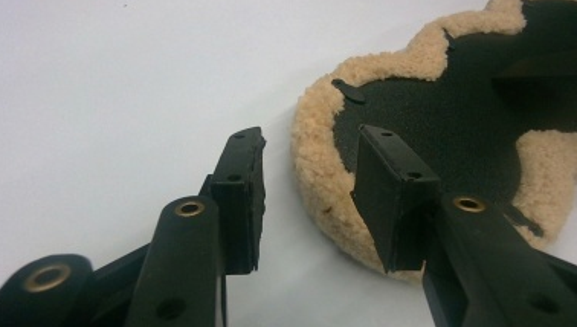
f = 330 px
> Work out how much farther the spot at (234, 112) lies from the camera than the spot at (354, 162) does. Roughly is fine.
5 centimeters
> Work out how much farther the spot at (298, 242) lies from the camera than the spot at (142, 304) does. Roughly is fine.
11 centimeters
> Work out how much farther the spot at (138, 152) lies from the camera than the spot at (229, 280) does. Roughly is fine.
4 centimeters
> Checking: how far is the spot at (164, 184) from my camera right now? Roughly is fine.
17 centimeters
